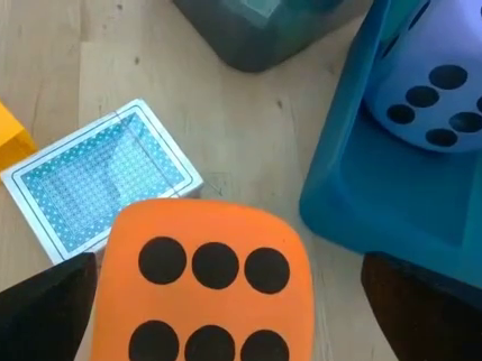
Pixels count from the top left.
The orange spotted die at pixel (203, 332) is located 29 mm from the end effector's fingertips.
Right now, the blue-backed playing card at pixel (118, 164) is 115 mm from the gripper tips.
The planar move that aligns the end effector with the purple die at pixel (457, 93) is 133 mm to the right and 43 mm up.
The forward distance from the fingertips along the gripper's axis to the purple die at pixel (457, 93) is 109 mm.
